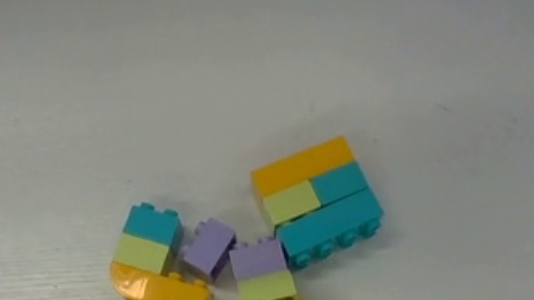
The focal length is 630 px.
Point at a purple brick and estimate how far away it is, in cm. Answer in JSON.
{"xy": [204, 255], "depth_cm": 38.3}
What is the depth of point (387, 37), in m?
0.448
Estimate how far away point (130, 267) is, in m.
0.386
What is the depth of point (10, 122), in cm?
45.8
